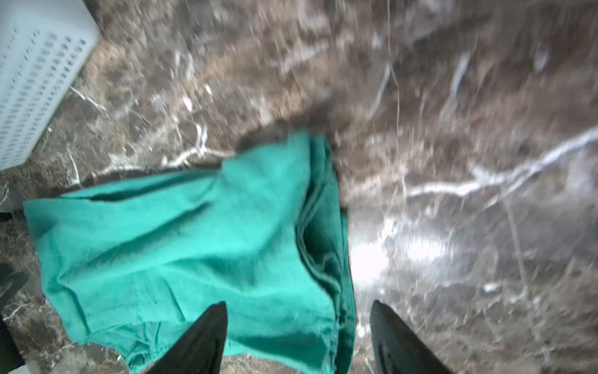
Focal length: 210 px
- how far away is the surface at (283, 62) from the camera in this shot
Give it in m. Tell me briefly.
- 0.20 m.
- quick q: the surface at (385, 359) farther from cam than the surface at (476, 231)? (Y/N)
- N.
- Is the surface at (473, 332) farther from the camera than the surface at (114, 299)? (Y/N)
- N.
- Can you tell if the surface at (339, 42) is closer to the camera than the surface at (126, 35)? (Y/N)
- Y.
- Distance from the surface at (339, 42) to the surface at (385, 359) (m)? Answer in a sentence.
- I'd say 0.21 m.
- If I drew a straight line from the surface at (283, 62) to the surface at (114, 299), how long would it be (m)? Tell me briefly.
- Best guess: 0.38 m.
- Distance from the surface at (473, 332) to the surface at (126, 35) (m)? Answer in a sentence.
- I get 0.47 m.
